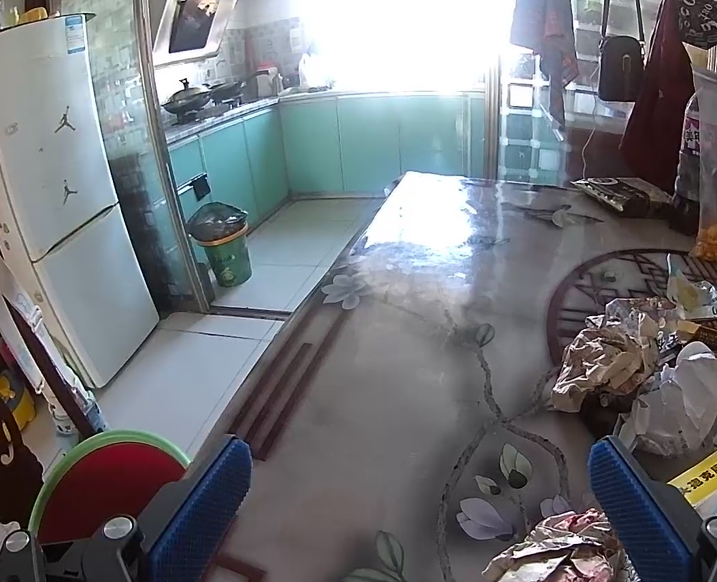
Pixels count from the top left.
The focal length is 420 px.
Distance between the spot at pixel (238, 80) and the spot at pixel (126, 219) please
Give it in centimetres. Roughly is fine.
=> Just about 179 centimetres.
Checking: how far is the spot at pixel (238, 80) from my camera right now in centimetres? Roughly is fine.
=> About 291 centimetres.
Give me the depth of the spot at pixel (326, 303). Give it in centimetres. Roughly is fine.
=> Around 41 centimetres.
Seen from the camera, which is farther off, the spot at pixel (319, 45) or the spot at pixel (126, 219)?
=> The farther one is the spot at pixel (319, 45).
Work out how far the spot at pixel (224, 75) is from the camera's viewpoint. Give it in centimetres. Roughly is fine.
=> The depth is 276 centimetres.
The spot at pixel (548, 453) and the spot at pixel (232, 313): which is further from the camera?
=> The spot at pixel (232, 313), it's more distant.
